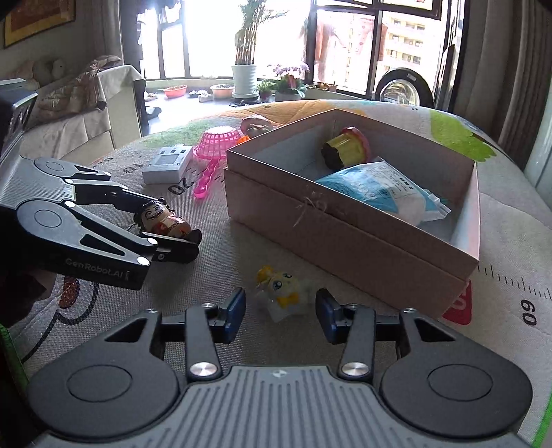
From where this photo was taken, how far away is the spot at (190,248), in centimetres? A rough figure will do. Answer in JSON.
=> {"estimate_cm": 18}
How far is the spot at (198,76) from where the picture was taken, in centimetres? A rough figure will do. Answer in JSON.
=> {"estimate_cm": 305}
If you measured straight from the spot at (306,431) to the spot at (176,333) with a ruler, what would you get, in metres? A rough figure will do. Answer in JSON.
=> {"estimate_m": 0.06}
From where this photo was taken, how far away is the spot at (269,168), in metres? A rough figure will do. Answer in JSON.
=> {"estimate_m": 0.17}
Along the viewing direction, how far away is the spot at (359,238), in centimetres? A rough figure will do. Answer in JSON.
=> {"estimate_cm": 16}
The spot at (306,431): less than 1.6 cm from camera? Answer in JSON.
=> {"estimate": false}
